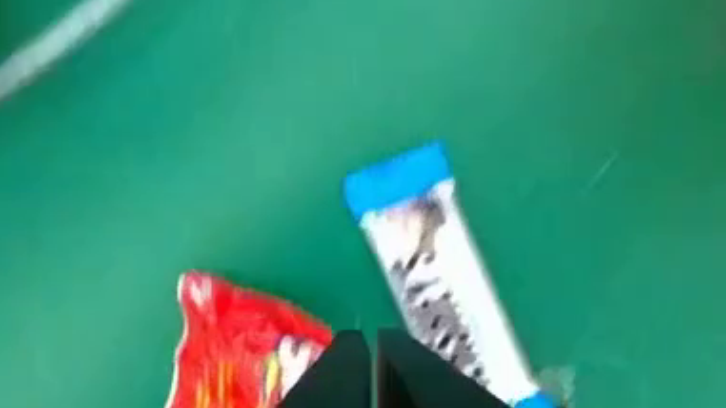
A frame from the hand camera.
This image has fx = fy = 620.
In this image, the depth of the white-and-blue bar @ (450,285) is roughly 19.5 cm.
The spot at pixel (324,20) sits 20.2 cm from the camera.
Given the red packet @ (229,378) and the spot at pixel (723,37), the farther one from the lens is the spot at pixel (723,37).
